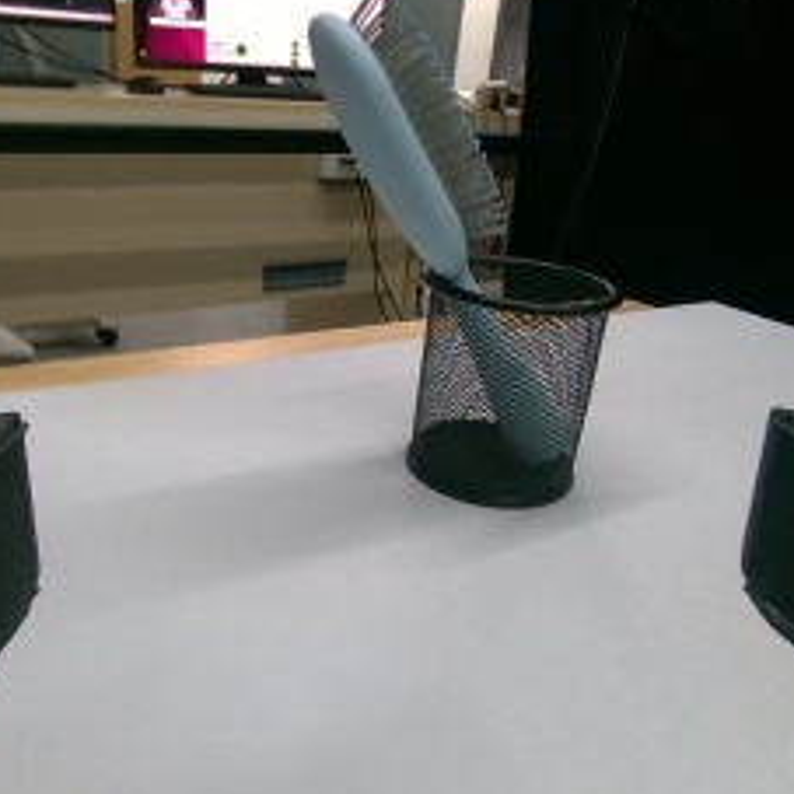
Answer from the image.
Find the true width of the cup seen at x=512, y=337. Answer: Approximately 7.6 centimeters
